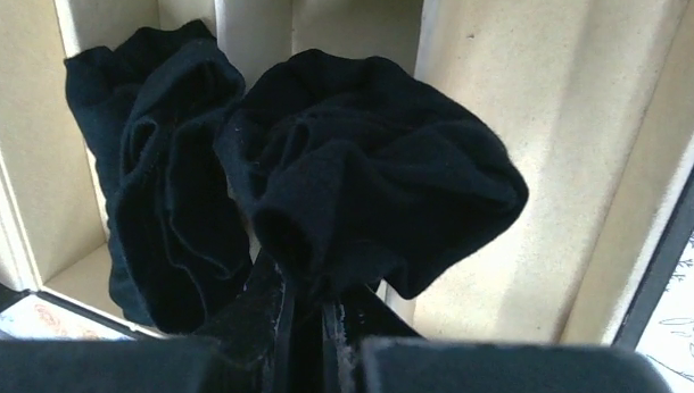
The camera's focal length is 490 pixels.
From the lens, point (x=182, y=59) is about 12.1 cm away.
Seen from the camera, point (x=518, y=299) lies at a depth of 19.6 cm.
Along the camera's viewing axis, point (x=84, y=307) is 22.9 cm out.
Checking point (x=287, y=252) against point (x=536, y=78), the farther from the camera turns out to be point (x=536, y=78).
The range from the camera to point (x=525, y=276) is 19.0 cm.
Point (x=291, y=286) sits 9.8 cm from the camera.
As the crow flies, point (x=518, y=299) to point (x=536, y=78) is 8.6 cm.
